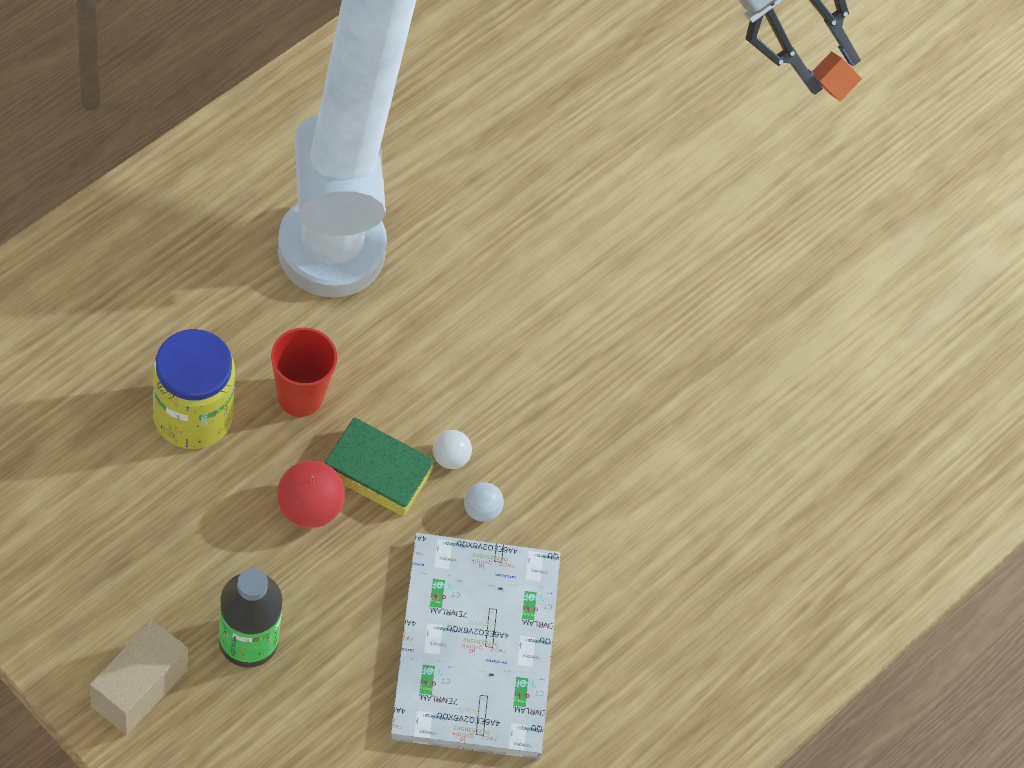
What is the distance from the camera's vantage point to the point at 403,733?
108.33 inches

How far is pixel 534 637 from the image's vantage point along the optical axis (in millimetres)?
2818

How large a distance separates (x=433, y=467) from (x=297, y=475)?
17.0 centimetres

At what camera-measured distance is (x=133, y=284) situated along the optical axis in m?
2.98

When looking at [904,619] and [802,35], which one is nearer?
[904,619]

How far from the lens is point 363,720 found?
2.77 metres

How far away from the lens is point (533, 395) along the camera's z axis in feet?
9.76

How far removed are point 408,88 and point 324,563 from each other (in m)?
0.62

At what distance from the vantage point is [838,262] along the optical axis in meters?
3.10

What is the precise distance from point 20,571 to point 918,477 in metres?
0.99

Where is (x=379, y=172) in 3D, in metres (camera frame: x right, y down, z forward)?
(-0.143, -0.228, 2.866)

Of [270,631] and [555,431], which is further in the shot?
[555,431]

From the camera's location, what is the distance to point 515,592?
2840 mm

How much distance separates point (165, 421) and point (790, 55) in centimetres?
76.8

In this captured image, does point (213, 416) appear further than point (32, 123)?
No

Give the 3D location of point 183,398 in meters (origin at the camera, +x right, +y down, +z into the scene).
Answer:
(-0.345, 0.015, 2.795)

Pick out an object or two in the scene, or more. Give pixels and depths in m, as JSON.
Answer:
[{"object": "bottle", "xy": [250, 618], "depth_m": 2.686}, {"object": "sponge", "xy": [380, 466], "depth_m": 2.880}]

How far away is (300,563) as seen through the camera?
9.343 ft
